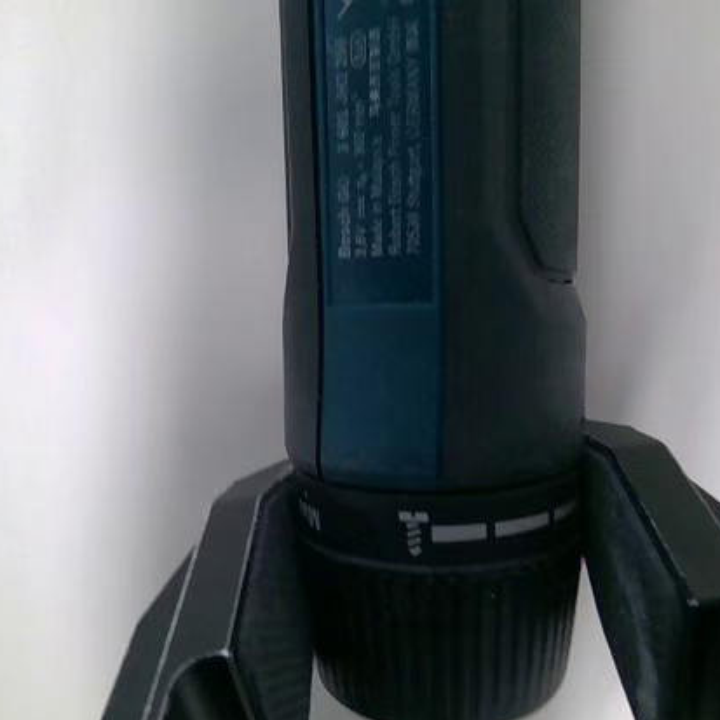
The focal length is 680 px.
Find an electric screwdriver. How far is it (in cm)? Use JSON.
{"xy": [436, 326], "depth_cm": 7.2}
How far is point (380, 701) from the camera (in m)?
0.082
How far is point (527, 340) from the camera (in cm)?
7.3
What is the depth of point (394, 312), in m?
0.072
